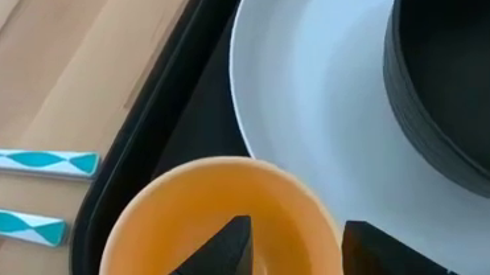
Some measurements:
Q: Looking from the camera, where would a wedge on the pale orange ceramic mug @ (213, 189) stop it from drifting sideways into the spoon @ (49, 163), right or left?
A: left
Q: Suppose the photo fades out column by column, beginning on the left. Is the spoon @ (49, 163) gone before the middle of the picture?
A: yes
